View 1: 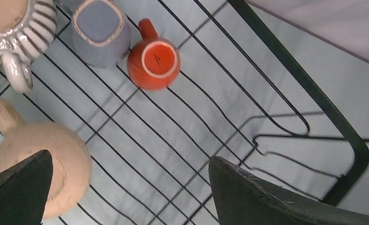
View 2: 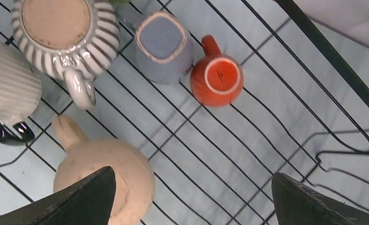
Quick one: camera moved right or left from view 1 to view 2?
left
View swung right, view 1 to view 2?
no
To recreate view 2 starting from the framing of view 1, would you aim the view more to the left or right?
left
